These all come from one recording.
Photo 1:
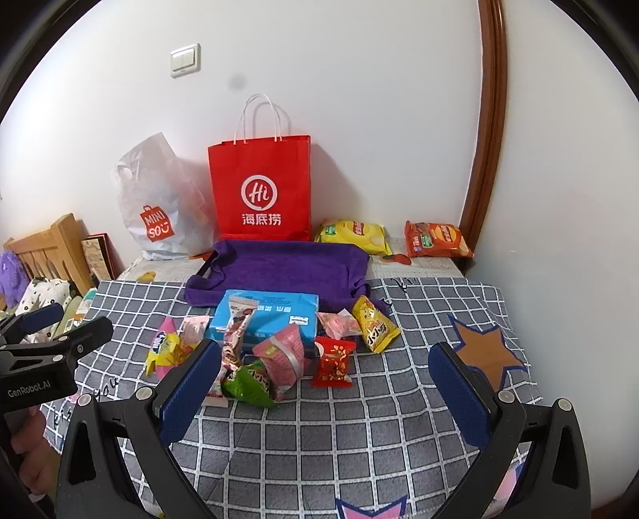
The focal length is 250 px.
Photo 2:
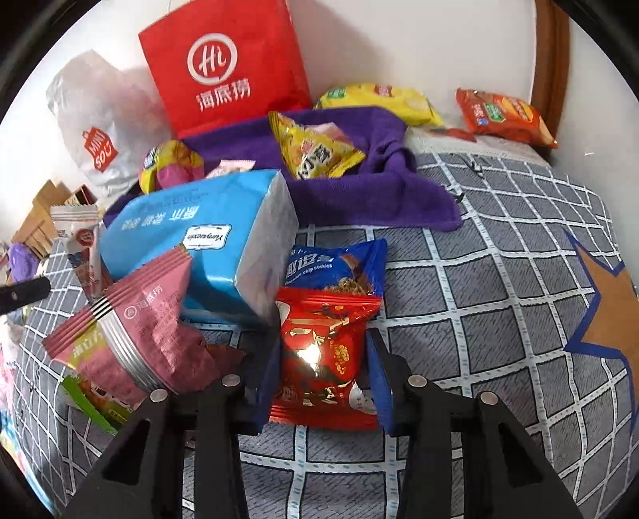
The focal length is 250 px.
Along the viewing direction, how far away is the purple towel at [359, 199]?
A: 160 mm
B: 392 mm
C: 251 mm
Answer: A: 160 mm
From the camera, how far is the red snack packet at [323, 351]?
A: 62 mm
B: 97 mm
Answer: B: 97 mm
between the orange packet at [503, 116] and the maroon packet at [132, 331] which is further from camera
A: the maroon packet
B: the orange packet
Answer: B: the orange packet
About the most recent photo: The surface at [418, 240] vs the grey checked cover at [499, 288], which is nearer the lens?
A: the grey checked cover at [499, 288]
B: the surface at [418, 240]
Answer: A: the grey checked cover at [499, 288]
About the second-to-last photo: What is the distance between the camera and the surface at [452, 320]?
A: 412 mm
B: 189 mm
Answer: A: 412 mm
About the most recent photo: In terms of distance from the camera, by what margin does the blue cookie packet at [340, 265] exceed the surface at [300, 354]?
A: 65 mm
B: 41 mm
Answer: B: 41 mm
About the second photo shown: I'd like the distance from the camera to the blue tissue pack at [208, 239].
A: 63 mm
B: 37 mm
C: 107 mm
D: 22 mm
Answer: C: 107 mm
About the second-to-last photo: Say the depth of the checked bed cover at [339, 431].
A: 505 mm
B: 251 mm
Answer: B: 251 mm
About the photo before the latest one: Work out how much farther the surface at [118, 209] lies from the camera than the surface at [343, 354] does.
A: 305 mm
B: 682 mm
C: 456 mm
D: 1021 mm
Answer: A: 305 mm
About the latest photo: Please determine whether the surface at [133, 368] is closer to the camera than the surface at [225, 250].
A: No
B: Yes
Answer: B: Yes
